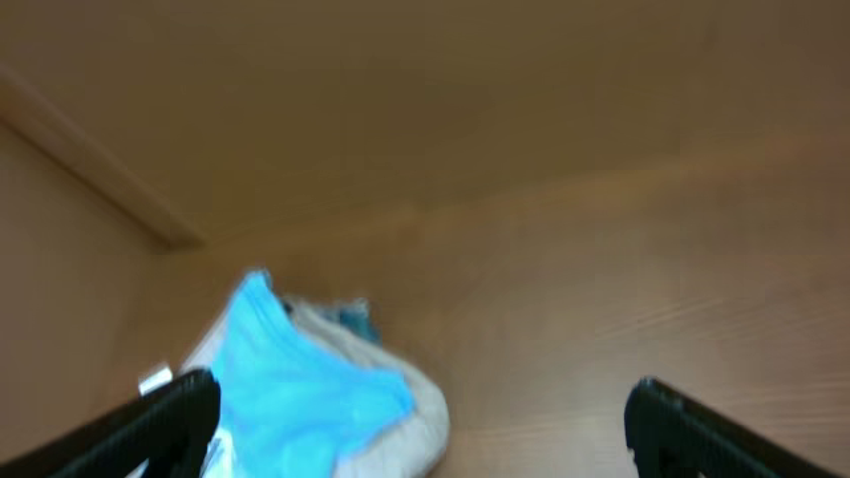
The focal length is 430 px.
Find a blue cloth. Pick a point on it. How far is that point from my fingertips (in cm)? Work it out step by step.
Where the fingertips would meet: at (421, 392), depth: about 9.5 cm
Blue cloth: at (308, 405), depth: about 41.4 cm
Forward = object depth - fingertip depth = 41.4 - 9.5 = 31.9 cm
Right of the fingertips: about -11.2 cm
Down from the fingertips: about 12.5 cm
Distance = sqrt(forward^2 + right^2 + down^2) = sqrt(31.9^2 + (-11.2)^2 + 12.5^2) = 36.0 cm
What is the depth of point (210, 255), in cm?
76.0
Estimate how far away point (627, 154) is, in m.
0.685
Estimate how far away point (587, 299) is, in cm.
57.0
